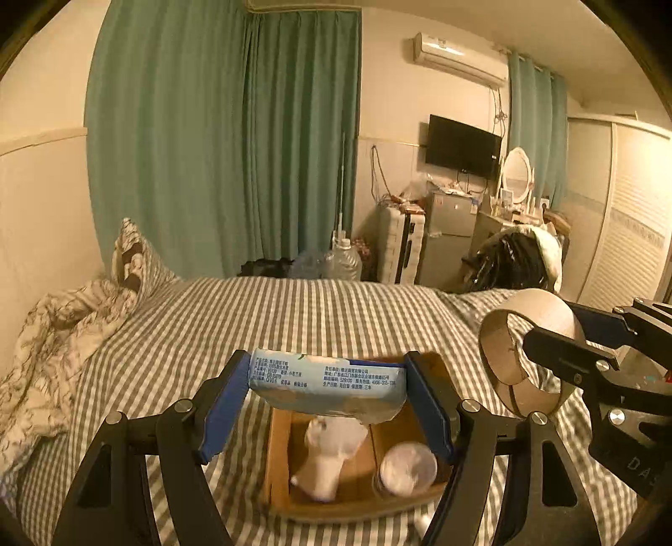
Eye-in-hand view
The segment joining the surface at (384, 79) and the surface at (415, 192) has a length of 1.03 m.
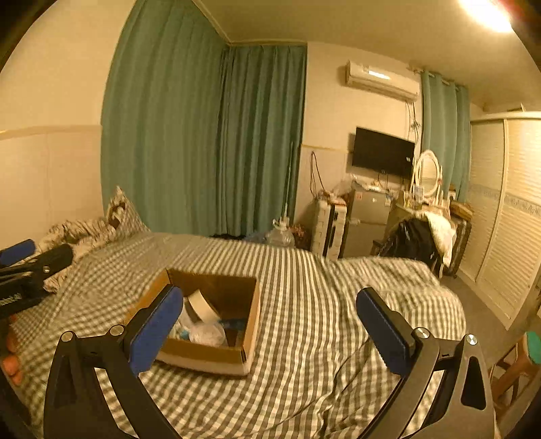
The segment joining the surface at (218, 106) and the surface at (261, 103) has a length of 0.50 m.
